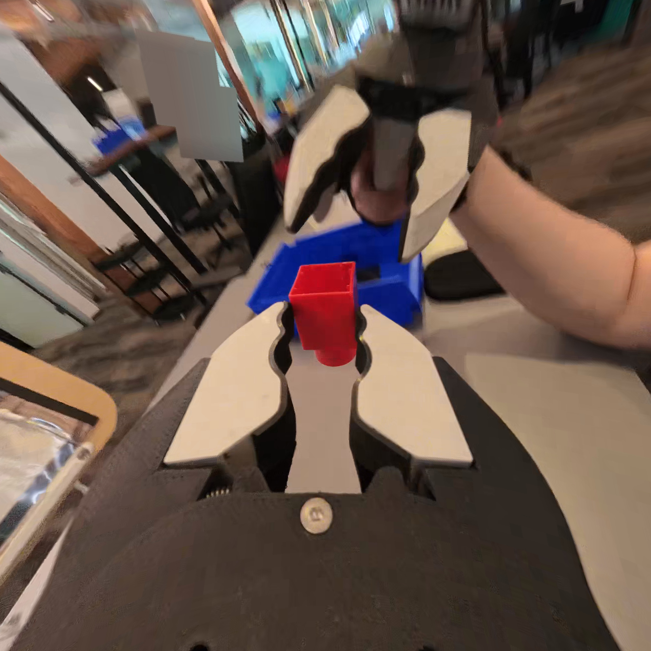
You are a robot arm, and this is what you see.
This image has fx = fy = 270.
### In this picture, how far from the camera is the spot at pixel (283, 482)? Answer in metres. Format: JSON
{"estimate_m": 0.34}

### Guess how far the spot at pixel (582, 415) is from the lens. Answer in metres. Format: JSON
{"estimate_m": 0.28}

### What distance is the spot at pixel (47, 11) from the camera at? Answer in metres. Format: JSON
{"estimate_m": 3.12}

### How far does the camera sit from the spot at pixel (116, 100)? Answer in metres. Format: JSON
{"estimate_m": 1.71}

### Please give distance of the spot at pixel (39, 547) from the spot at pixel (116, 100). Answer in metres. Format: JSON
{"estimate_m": 2.53}

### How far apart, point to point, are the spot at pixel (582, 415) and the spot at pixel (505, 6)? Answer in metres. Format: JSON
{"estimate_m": 2.07}

